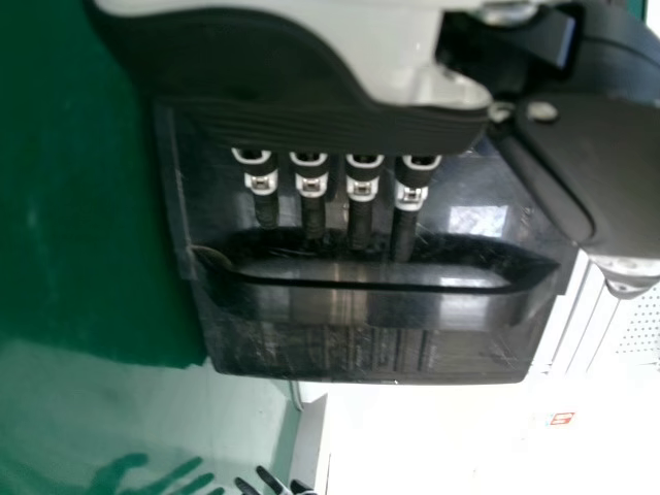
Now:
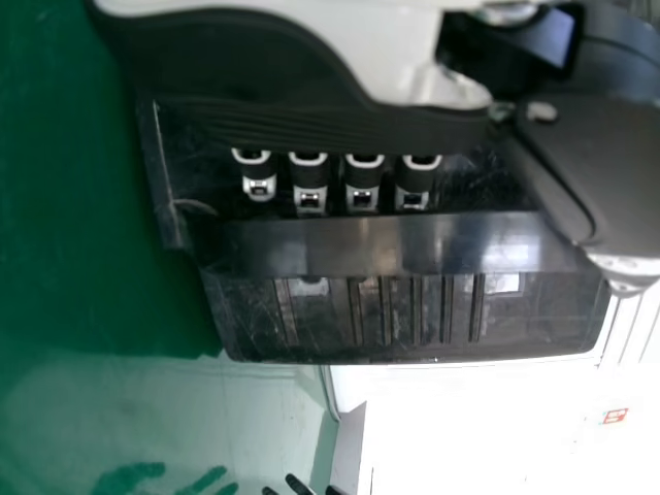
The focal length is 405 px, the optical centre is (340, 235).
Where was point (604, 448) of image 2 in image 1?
[550, 447]
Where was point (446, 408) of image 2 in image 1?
[402, 402]
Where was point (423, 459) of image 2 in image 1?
[378, 447]
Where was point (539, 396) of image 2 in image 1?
[490, 396]
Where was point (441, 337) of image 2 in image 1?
[395, 367]
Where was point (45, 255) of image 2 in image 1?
[79, 307]
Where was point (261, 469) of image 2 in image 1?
[234, 458]
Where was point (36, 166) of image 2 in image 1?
[69, 236]
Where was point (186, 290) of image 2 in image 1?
[180, 313]
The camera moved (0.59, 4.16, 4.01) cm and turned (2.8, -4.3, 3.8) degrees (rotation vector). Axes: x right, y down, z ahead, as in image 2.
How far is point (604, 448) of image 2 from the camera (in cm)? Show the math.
Match in image 1: (550, 447)
Lens distortion: too large to triangulate
Depth by eye ≈ 88.4 cm
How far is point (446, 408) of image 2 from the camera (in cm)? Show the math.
Match in image 1: (402, 402)
Lens distortion: too large to triangulate
Depth by eye ≈ 85.7 cm
